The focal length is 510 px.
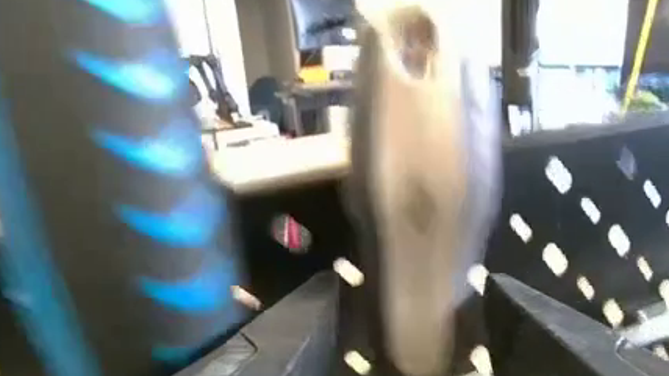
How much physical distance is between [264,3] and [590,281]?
387.9 cm

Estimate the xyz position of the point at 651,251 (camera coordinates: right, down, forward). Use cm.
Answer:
(10.0, 2.0, 15.3)

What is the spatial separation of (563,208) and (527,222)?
0.012 metres

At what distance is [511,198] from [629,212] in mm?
43

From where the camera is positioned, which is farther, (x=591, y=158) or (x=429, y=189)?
(x=591, y=158)

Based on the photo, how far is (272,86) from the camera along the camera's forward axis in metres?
3.655

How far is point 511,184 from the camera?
132 mm

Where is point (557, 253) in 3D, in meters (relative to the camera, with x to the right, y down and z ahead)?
(0.064, 0.019, 0.141)

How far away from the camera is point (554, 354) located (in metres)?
0.071

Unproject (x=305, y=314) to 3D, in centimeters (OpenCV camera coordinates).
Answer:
(-0.5, 2.1, 8.3)

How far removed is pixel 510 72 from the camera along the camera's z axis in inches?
92.45

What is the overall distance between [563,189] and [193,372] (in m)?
0.111

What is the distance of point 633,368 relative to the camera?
61 millimetres

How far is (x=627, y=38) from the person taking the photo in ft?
10.004

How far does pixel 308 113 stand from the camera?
3.431 m

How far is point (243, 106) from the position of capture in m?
3.678

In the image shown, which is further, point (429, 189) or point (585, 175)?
point (585, 175)

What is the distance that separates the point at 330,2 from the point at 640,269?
3386mm

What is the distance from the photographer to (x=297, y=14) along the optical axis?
10.714ft

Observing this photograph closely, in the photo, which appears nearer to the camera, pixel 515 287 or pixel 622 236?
pixel 515 287
